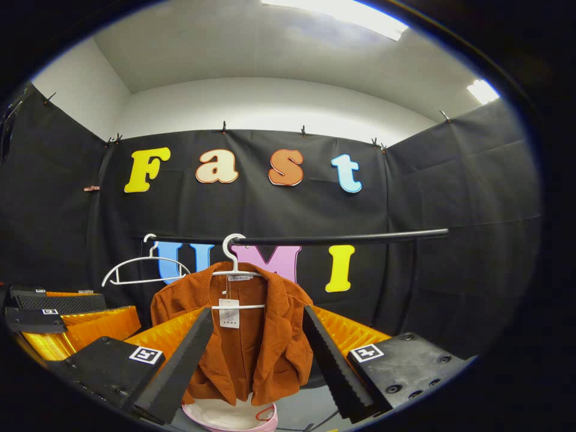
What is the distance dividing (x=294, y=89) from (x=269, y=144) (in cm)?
123.6

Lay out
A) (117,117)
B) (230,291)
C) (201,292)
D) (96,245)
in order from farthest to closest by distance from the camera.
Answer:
(117,117), (96,245), (230,291), (201,292)

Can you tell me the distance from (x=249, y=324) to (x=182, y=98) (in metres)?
2.078

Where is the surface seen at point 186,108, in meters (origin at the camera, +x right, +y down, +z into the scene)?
(-0.861, -1.130, 1.299)

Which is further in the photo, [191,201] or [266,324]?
[191,201]

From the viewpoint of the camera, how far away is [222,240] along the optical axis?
0.409m

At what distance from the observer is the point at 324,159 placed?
3.641ft

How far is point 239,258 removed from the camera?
875 millimetres

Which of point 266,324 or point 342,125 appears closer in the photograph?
point 266,324

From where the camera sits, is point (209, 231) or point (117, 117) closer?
point (209, 231)

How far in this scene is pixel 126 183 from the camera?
0.781 metres

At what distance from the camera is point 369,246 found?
1048mm

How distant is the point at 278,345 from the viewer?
358mm

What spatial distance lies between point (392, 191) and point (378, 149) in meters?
0.409

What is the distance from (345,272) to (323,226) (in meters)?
0.316

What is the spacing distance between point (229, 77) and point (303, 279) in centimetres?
227.6

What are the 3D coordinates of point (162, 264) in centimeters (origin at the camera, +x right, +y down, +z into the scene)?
(-62.4, 27.9, 78.3)

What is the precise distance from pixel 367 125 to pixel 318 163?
1.190 m

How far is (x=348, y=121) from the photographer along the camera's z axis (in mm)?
1654

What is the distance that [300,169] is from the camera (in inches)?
41.45

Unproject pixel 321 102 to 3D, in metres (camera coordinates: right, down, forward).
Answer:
(0.404, -1.325, 1.649)

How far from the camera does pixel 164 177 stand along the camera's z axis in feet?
2.808

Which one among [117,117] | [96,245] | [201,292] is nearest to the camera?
[201,292]
